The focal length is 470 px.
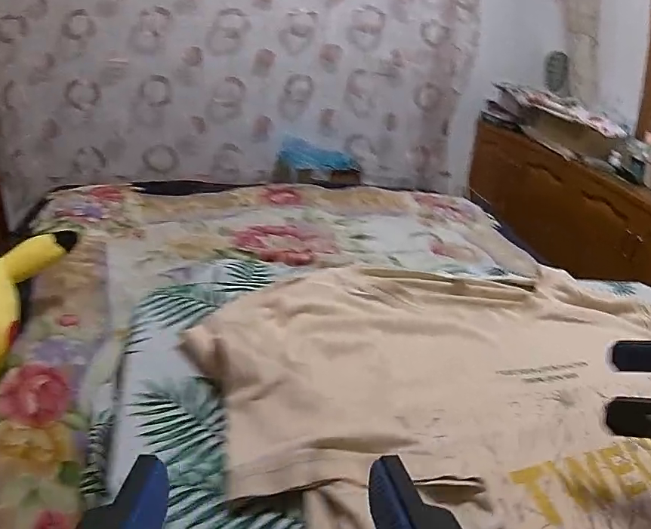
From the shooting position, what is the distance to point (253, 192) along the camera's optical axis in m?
1.432

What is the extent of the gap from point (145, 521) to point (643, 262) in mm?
1733

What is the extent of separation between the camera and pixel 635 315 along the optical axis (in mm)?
450

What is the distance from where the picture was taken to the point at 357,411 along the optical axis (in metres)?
0.280

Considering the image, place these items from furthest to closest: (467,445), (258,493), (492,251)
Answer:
(492,251), (467,445), (258,493)

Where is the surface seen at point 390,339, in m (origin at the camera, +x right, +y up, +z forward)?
(0.051, -0.057, 0.356)

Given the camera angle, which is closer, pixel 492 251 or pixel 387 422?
pixel 387 422

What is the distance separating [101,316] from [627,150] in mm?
2079

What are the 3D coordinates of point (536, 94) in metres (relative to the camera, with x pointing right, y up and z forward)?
(0.973, 0.810, 1.887)

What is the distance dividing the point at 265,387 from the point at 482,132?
2.332 meters

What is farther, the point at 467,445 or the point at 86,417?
the point at 86,417

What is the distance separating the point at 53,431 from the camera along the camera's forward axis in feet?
1.567

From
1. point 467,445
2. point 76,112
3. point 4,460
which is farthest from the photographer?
point 76,112

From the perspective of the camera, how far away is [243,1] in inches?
69.67

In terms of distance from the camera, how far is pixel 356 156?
7.238 feet

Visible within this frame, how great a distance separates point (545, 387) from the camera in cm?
33.0

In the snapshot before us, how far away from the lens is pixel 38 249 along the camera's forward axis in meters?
0.626

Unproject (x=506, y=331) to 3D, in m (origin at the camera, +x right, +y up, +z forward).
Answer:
(0.164, -0.055, 0.393)

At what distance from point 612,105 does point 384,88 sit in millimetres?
1130

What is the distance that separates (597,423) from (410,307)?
7.43 inches

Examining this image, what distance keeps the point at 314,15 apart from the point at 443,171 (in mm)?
1007

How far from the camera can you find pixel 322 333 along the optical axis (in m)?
0.351

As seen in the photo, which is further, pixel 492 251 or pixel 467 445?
pixel 492 251
